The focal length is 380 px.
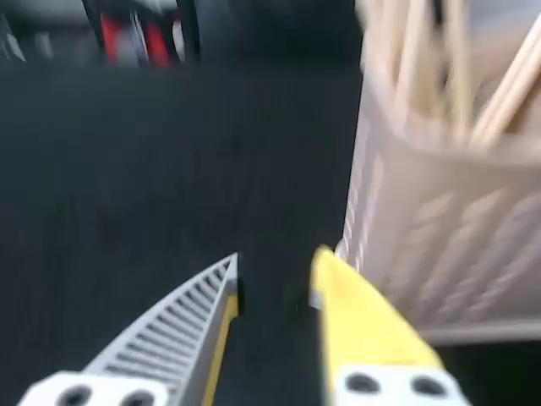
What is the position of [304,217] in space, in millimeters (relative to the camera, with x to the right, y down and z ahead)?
(33, 15, 294)

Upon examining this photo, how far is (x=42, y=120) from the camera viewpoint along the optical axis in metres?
0.399

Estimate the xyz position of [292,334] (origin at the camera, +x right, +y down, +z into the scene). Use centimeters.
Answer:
(1.9, 8.3, 23.3)

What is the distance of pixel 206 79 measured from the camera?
436mm

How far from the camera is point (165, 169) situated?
34.0 cm

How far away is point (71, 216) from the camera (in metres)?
0.308

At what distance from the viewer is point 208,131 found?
0.373 metres

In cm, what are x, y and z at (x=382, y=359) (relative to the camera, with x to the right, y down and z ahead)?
(2.5, 3.4, 8.1)

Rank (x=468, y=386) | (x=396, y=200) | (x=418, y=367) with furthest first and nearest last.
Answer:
(x=468, y=386), (x=396, y=200), (x=418, y=367)

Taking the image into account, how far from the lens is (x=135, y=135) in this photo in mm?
375

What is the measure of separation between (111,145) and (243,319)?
0.221 meters

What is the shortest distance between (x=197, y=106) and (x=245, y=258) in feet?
0.654

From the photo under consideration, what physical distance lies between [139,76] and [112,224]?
220mm

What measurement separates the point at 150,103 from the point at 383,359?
38.3 centimetres

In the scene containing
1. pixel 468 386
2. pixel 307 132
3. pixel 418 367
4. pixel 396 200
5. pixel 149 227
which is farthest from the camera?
pixel 307 132

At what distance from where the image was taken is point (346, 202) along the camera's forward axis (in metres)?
0.303

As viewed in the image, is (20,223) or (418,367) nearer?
(418,367)

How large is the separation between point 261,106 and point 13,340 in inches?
11.33

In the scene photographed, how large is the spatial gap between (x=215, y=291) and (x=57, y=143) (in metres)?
0.333

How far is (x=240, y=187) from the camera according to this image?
320mm

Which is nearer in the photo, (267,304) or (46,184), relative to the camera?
(267,304)

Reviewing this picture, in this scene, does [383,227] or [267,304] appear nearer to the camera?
[383,227]

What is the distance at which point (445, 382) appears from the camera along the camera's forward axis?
0.240ft
